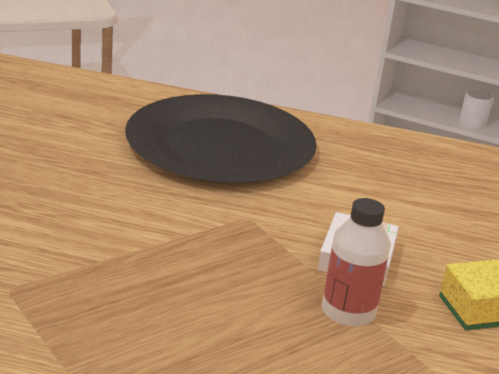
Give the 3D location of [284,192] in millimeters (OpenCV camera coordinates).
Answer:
(42, 6, 1085)

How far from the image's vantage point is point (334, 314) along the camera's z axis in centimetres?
87.7

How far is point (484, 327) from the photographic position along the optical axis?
35.10 inches

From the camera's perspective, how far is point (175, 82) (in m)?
3.216

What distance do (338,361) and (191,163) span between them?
1.219ft

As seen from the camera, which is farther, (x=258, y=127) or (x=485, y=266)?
(x=258, y=127)

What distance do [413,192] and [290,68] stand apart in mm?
2360

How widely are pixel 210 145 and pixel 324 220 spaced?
20.4 cm

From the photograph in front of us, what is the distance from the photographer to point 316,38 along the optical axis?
3.732 metres

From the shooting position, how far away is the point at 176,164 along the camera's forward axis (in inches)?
42.99

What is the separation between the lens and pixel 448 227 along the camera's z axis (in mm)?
1051

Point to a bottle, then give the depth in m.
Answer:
(357,265), 0.841 m

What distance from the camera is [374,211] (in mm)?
834

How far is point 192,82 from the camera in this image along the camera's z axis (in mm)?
3224

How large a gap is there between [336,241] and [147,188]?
11.58 inches

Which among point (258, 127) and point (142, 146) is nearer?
point (142, 146)

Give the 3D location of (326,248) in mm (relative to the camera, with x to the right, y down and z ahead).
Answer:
(79, 64, 942)

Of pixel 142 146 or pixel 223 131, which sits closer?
pixel 142 146
